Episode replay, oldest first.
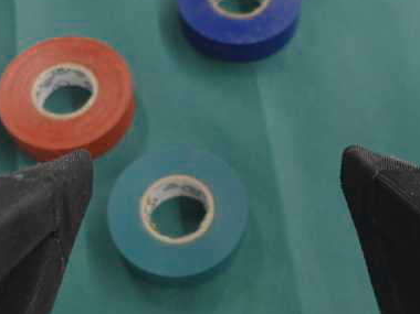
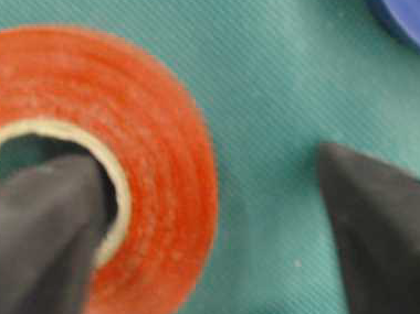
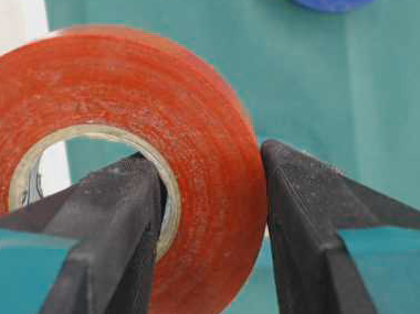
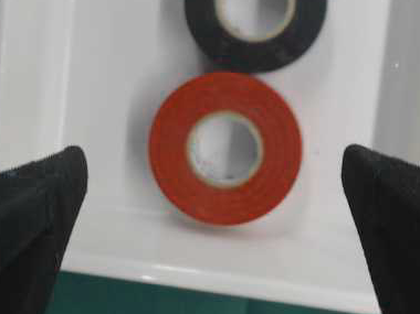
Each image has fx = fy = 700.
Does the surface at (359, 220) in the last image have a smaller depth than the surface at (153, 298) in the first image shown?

Yep

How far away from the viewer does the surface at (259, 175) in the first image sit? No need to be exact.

0.38m

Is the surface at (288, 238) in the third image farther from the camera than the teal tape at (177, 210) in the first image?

Nope

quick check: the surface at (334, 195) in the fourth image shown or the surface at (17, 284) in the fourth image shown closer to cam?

The surface at (17, 284) in the fourth image shown

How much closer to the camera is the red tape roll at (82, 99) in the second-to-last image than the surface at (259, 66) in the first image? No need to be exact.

0.28m

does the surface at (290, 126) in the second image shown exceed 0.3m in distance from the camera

Nope

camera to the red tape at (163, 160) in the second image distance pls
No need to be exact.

0.14m

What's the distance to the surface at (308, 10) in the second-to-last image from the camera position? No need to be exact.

0.39m

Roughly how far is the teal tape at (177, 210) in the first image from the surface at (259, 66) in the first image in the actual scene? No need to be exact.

0.11m

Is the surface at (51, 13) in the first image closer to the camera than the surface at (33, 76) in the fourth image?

Nope

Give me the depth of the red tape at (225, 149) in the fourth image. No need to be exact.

0.36m

